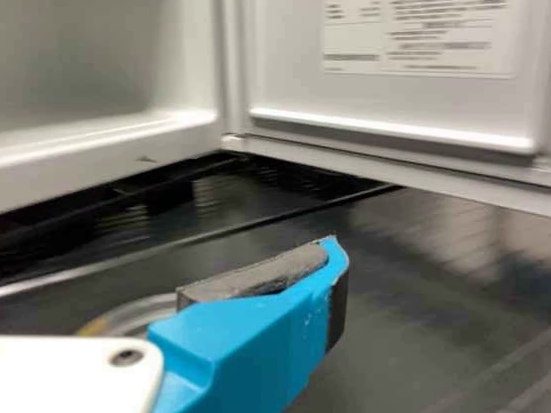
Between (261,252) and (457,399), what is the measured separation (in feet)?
0.562

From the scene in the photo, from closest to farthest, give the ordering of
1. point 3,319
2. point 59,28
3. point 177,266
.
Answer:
1. point 3,319
2. point 177,266
3. point 59,28

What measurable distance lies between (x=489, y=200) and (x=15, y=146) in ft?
1.159

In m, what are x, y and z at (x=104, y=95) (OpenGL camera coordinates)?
(-0.227, 0.148, -0.592)

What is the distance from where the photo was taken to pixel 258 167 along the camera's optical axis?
0.550 m

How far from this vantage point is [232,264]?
1.046 feet

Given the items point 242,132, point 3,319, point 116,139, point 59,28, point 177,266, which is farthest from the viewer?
point 59,28

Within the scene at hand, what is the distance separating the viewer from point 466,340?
0.768 feet

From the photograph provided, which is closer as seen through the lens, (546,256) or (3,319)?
(3,319)

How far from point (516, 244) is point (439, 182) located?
7.4 centimetres

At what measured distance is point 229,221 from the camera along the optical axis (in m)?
0.394

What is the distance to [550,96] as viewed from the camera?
0.869 feet

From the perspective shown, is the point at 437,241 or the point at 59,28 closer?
the point at 437,241

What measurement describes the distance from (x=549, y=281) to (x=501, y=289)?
0.036 metres

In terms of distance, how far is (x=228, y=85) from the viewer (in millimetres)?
485

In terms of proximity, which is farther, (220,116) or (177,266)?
(220,116)

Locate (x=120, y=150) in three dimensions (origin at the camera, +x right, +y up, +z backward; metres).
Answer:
(-0.134, 0.048, -0.385)

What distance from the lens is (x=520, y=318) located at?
25.1cm

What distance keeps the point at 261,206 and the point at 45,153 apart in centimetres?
18.8

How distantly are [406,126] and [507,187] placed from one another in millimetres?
83

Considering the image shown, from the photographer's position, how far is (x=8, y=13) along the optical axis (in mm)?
561

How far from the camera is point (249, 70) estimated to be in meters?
0.451

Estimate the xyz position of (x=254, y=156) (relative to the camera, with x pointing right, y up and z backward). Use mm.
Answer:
(-26, 61, -548)
